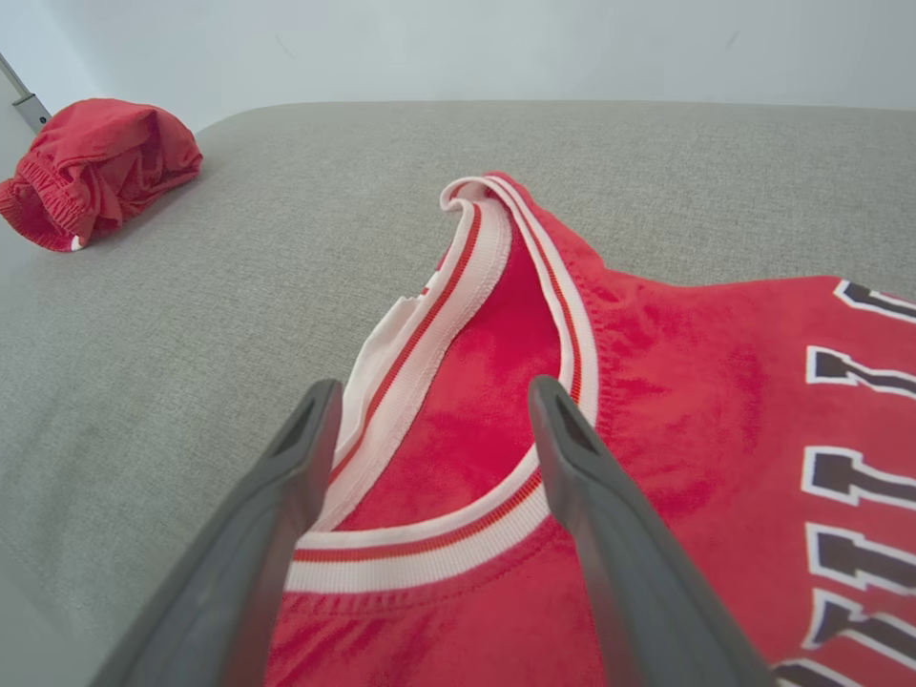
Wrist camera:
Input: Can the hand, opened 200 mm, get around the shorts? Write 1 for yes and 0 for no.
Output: 1
